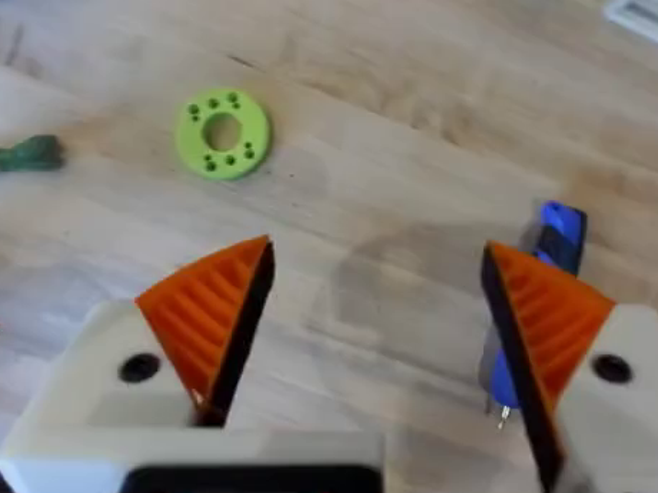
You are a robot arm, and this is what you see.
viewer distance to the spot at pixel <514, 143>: 52.4 cm
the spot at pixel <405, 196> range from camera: 52.8 cm
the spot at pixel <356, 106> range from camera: 53.1 cm
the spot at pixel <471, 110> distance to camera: 52.6 cm
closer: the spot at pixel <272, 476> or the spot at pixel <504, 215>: The spot at pixel <272, 476>
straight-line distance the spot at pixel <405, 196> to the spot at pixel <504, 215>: 10.3 cm
